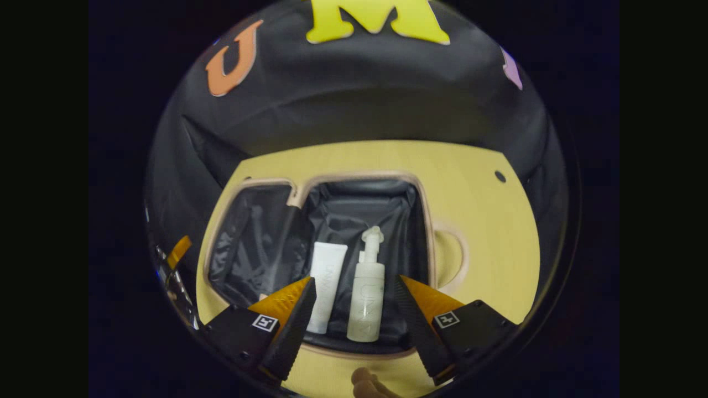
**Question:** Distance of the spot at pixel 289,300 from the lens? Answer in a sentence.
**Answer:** The camera's distance to the spot at pixel 289,300 comes out to 4.2 inches.

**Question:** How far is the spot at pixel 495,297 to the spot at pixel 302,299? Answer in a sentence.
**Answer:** A straight line from the spot at pixel 495,297 to the spot at pixel 302,299 would be 12.6 inches long.

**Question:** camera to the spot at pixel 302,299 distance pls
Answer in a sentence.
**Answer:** The distance from the camera to the spot at pixel 302,299 is 4.4 inches.

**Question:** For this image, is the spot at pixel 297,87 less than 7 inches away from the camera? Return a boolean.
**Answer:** false

